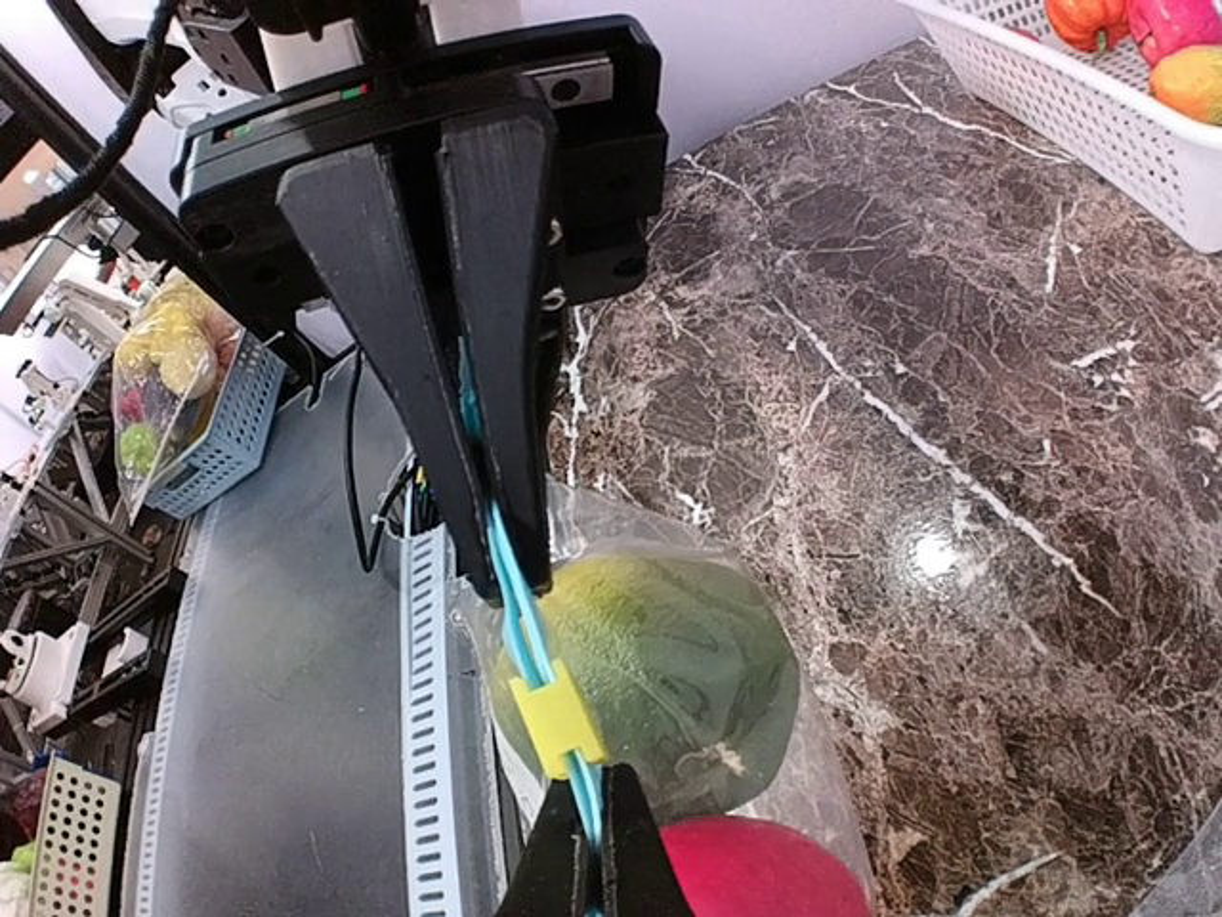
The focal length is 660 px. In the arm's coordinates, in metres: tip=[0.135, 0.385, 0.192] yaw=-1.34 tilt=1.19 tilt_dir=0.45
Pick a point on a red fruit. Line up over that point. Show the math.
Red fruit: at (739, 868)
Spot straight below the gripper: (705, 821)
Gap right in the picture: about 0.008 m
Gap up in the picture: about -0.011 m
Picture right, in the arm's axes = (cos(yaw), sin(yaw)) = (cos(-1.34), sin(-1.34)) = (0.229, -0.973)
Picture up, in the arm's axes = (-sin(yaw), cos(yaw)) = (0.973, 0.229)
Move = gap right * picture right + gap up * picture up = 0.008 * (0.229, -0.973) + (-0.011) * (0.973, 0.229) = (-0.009, -0.010) m
Target = tip + move = (0.135, 0.385) + (-0.009, -0.010) = (0.126, 0.375) m
Distance to move = sqrt((-0.009)^2 + (-0.010)^2) = 0.013 m
Lined up before moving (within 0.02 m)? 0.013 < 0.02, so yes
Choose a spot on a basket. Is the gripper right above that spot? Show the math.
Basket: at (1093, 106)
Spot straight below the gripper: (705, 821)
Gap right in the picture: about 0.257 m
Gap up in the picture: about 0.289 m
Picture right, in the arm's axes = (cos(yaw), sin(yaw)) = (cos(-1.34), sin(-1.34)) = (0.229, -0.973)
Picture up, in the arm's axes = (-sin(yaw), cos(yaw)) = (0.973, 0.229)
Move = gap right * picture right + gap up * picture up = 0.257 * (0.229, -0.973) + 0.289 * (0.973, 0.229) = (0.340, -0.184) m
Target = tip + move = (0.135, 0.385) + (0.340, -0.184) = (0.475, 0.201) m
Distance to move = sqrt(0.340^2 + (-0.184)^2) = 0.387 m
Lined up (within 0.02 m)? 0.387 >= 0.02, so no
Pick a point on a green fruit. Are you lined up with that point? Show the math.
Green fruit: at (676, 650)
Spot straight below the gripper: (705, 821)
Gap right in the picture: about 0.005 m (measured in the arm's xy plane; from this camera angle, the point appears left of the landing spot)
Gap up in the picture: about 0.033 m
Picture right, in the arm's axes = (cos(yaw), sin(yaw)) = (cos(-1.34), sin(-1.34)) = (0.229, -0.973)
Picture up, in the arm's axes = (-sin(yaw), cos(yaw)) = (0.973, 0.229)
Move = gap right * picture right + gap up * picture up = 0.005 * (0.229, -0.973) + 0.033 * (0.973, 0.229) = (0.033, 0.003) m
Target = tip + move = (0.135, 0.385) + (0.033, 0.003) = (0.168, 0.388) m
Distance to move = sqrt(0.033^2 + 0.003^2) = 0.033 m
Lined up (within 0.02 m)? 0.033 >= 0.02, so no
